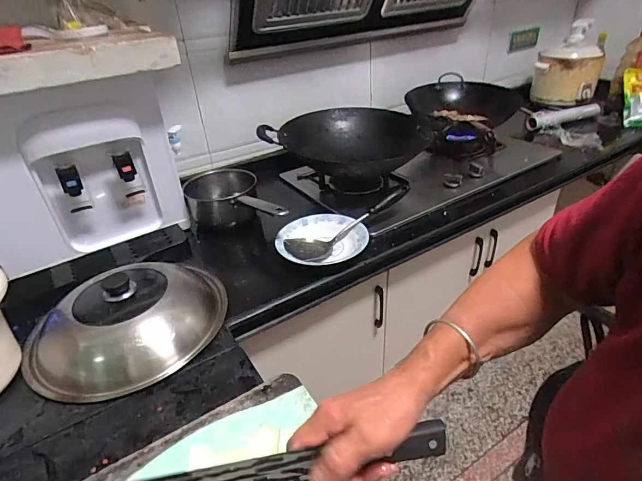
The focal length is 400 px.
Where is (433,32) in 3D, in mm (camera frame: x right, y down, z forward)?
(369, -685, 1305)

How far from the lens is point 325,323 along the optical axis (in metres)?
0.885

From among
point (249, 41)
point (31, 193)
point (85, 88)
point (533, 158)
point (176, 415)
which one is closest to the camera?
point (176, 415)

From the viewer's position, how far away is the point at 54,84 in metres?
0.645

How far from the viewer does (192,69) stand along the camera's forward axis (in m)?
1.072

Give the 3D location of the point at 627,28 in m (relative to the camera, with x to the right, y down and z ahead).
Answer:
(1.210, -0.837, 1.567)

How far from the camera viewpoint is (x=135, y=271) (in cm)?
72.8

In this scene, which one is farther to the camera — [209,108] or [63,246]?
[209,108]

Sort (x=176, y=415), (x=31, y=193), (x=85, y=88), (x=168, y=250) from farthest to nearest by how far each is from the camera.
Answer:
(x=168, y=250) → (x=31, y=193) → (x=85, y=88) → (x=176, y=415)

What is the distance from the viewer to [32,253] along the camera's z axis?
0.788 m

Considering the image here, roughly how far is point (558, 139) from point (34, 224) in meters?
1.416

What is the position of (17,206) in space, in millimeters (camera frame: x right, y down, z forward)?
(-568, -63, 744)

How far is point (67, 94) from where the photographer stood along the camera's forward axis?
2.190 ft

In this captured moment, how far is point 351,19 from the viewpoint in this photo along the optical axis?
1.083 metres

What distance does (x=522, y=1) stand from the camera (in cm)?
141.4

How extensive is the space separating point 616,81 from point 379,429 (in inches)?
62.91

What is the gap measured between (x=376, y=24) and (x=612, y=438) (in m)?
1.166

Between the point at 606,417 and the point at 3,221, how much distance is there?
3.050ft

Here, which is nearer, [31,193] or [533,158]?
[31,193]

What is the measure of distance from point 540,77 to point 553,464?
5.117ft

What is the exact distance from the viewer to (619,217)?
28.8 centimetres

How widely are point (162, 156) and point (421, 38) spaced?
926 mm

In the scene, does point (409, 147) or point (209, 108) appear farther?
point (209, 108)
